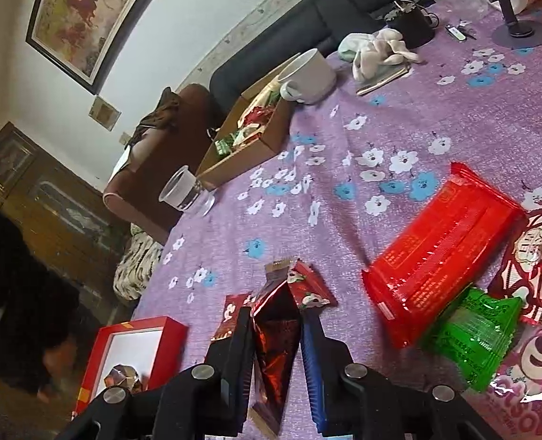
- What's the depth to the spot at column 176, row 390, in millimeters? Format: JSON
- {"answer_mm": 66}
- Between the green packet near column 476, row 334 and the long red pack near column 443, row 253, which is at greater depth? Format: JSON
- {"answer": "long red pack"}
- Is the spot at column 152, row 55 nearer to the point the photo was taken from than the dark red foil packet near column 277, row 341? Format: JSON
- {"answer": false}
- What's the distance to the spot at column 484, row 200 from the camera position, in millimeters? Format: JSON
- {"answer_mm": 138}
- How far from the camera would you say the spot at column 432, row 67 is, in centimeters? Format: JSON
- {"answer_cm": 26.9}
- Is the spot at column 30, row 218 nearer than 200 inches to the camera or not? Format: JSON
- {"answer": true}
